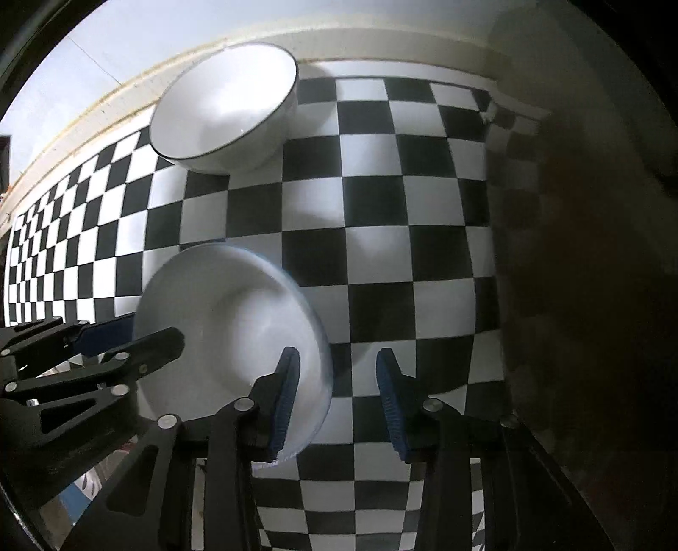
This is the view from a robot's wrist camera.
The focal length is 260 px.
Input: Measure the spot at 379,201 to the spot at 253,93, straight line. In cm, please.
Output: 15.3 centimetres
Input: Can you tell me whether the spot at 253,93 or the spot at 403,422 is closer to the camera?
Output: The spot at 403,422
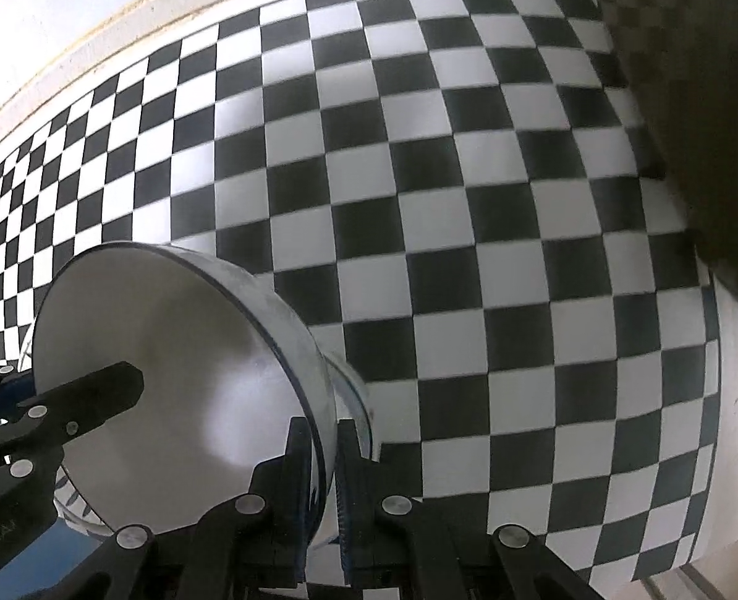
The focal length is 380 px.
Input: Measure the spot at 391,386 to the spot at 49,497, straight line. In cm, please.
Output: 18.7 centimetres
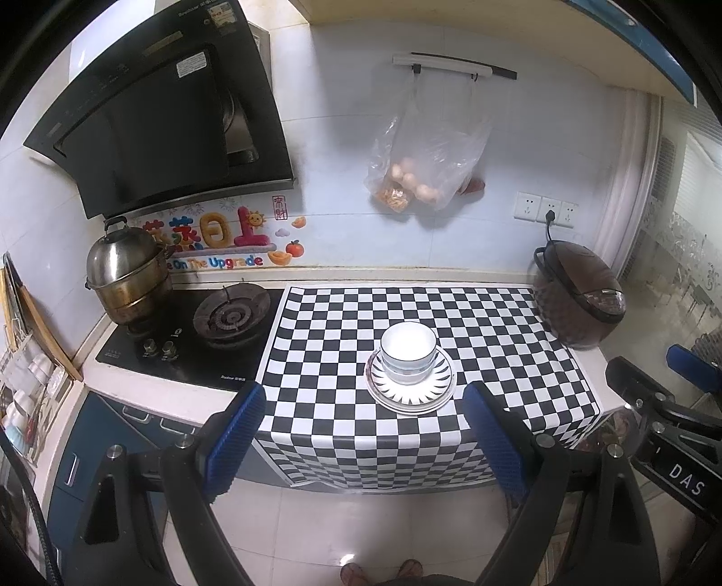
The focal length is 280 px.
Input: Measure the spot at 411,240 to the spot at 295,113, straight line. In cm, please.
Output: 50.2 centimetres
